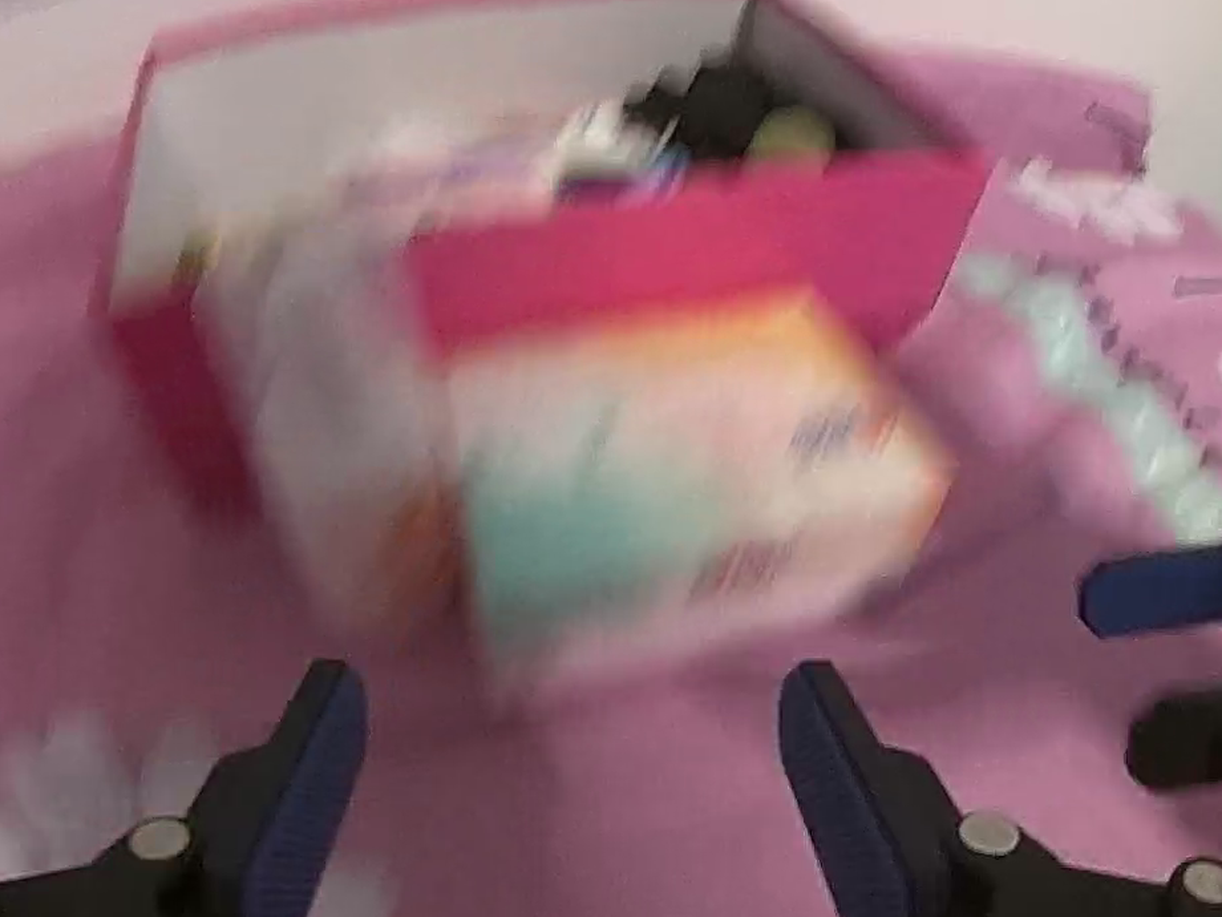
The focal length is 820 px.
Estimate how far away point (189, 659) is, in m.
0.216
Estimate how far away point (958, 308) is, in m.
0.328
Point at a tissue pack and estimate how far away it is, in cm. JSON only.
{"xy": [679, 480], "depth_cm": 19.2}
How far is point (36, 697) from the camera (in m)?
0.202
